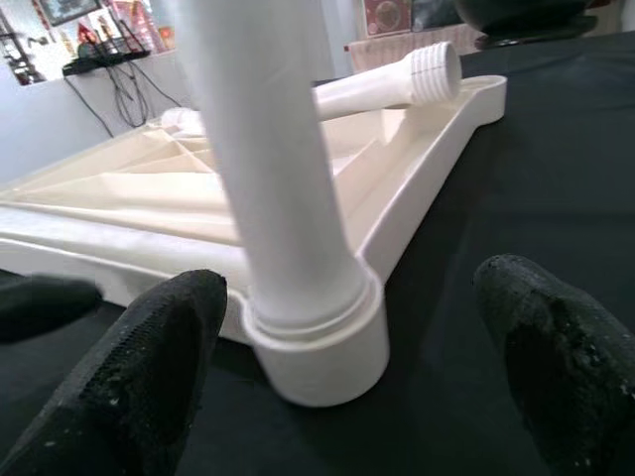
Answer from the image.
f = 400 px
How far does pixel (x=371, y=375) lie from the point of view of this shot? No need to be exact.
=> It's 132 millimetres away.
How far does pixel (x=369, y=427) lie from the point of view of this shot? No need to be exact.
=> It's 124 millimetres away.
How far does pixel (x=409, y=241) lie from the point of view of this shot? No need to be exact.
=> It's 201 millimetres away.
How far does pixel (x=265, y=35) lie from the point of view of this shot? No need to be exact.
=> It's 90 millimetres away.
